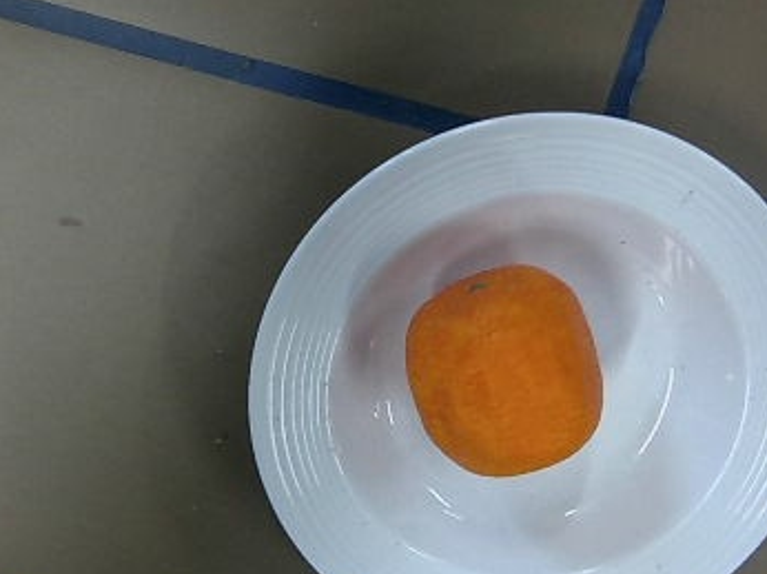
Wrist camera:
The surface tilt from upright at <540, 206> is 56°.
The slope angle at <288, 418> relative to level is 21°.
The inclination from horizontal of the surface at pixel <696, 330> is 43°.
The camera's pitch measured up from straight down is 17°.
